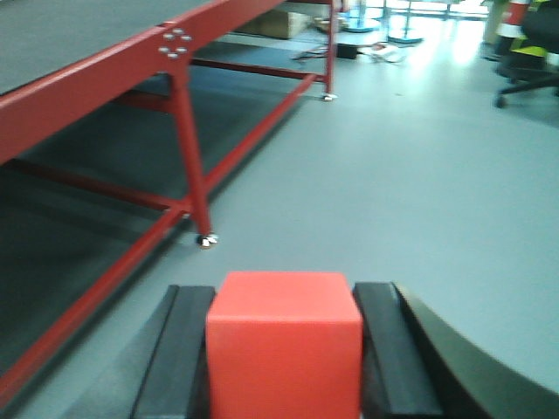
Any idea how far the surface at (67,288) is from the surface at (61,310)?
About 0.09 m

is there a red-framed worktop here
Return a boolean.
True

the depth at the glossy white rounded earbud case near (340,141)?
I don't see a glossy white rounded earbud case.

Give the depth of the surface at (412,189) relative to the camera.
About 1.81 m

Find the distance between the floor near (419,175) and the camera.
About 1.90 m

